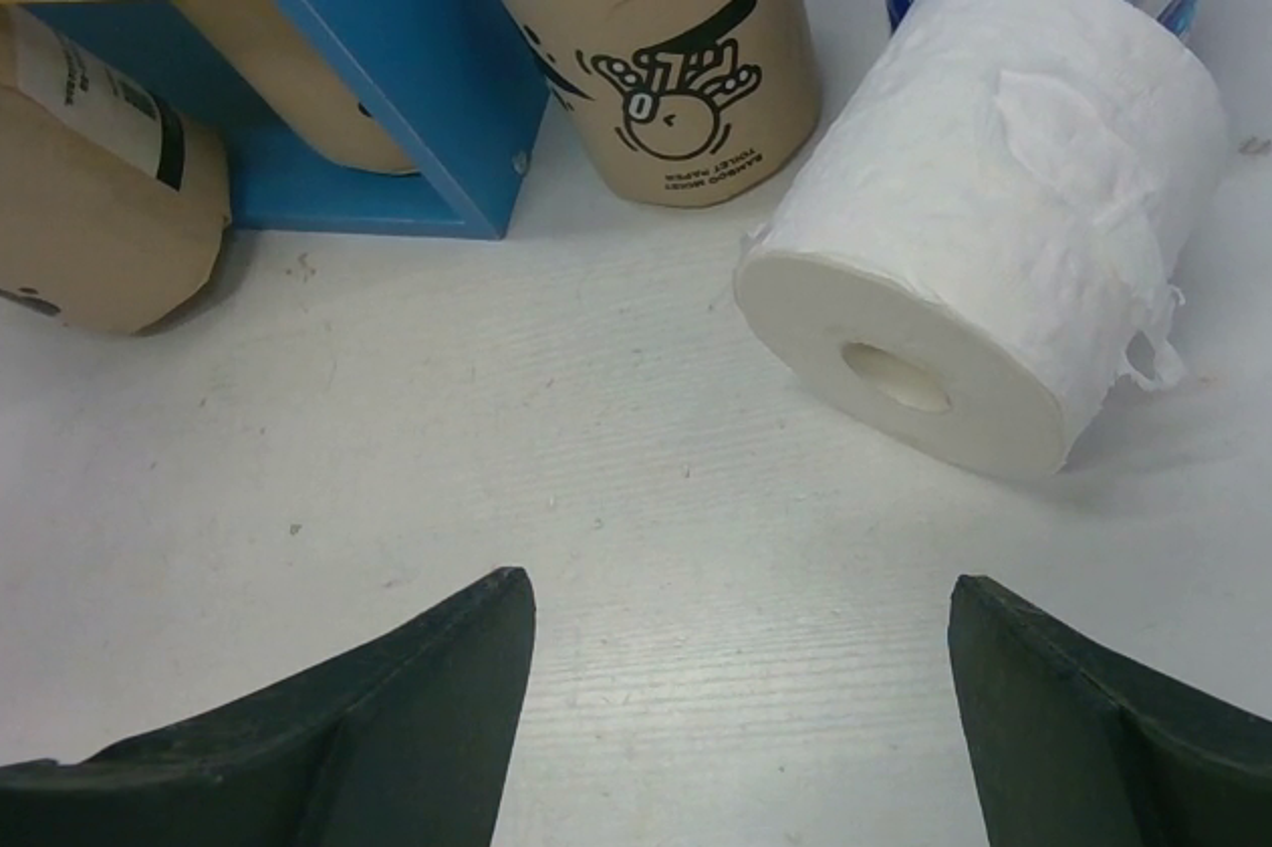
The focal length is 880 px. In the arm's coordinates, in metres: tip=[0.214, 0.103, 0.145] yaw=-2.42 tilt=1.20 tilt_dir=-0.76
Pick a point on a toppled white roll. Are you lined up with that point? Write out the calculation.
Toppled white roll: pixel (954, 283)
Going straight down, the gripper lands at: (838, 678)
Offset right in the image ≈ 0.042 m
Offset up in the image ≈ 0.080 m
Image right, in the arm's axes = (cos(yaw), sin(yaw)) = (cos(-2.42), sin(-2.42)) = (-0.751, -0.661)
Image up, in the arm's axes = (-sin(yaw), cos(yaw)) = (0.661, -0.751)
Move = offset right × image right + offset up × image up = 0.042 × (-0.751, -0.661) + 0.080 × (0.661, -0.751) = (0.021, -0.088) m
Target = tip + move = (0.214, 0.103) + (0.021, -0.088) = (0.235, 0.015) m
Length of the move = √(0.021² + (-0.088)²) = 0.090 m
Lined up (within 0.02 m)? 0.090 ≥ 0.02, so no
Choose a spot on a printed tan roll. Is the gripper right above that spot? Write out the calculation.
Printed tan roll: pixel (65, 176)
Going straight down, the gripper lands at: (838, 678)
Offset right in the image ≈ -0.274 m
Offset up in the image ≈ 0.178 m
Image right, in the arm's axes = (cos(yaw), sin(yaw)) = (cos(-2.42), sin(-2.42)) = (-0.751, -0.661)
Image up, in the arm's axes = (-sin(yaw), cos(yaw)) = (0.661, -0.751)
Move = offset right × image right + offset up × image up = -0.274 × (-0.751, -0.661) + 0.178 × (0.661, -0.751) = (0.323, 0.047) m
Target = tip + move = (0.214, 0.103) + (0.323, 0.047) = (0.537, 0.150) m
Length of the move = √(0.323² + 0.047²) = 0.326 m
Lined up (within 0.02 m)? 0.326 ≥ 0.02, so no
